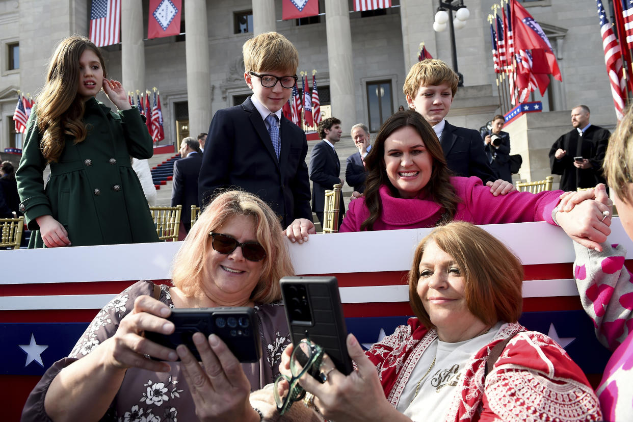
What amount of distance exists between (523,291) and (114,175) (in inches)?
92.1

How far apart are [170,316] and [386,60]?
24599 mm

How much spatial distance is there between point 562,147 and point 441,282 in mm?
7869

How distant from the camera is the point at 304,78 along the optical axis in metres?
19.1

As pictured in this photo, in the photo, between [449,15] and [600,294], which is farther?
[449,15]

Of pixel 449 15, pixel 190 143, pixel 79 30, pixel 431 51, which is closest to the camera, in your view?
pixel 190 143

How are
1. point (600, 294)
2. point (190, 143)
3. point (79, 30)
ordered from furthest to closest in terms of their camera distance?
1. point (79, 30)
2. point (190, 143)
3. point (600, 294)

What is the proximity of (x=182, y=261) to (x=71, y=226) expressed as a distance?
1.20 m

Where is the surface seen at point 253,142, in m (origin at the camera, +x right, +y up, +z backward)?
(-0.39, 0.42, -3.08)

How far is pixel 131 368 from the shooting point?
1770mm

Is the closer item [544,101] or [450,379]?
[450,379]

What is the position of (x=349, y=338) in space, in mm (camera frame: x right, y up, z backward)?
(82, -312, -1221)

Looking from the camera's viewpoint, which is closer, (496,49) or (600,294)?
(600,294)

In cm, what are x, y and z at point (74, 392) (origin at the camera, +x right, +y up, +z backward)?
(-74, -56, -153)

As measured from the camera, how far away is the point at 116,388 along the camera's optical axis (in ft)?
5.02

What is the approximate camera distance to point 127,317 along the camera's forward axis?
141 cm

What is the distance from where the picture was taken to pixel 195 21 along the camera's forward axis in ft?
73.3

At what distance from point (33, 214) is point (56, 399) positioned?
1.57m

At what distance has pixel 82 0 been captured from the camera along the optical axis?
24516mm

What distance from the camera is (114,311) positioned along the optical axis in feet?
6.04

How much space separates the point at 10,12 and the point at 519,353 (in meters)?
33.3

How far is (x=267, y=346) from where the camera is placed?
192 cm

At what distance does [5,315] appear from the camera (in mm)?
2695
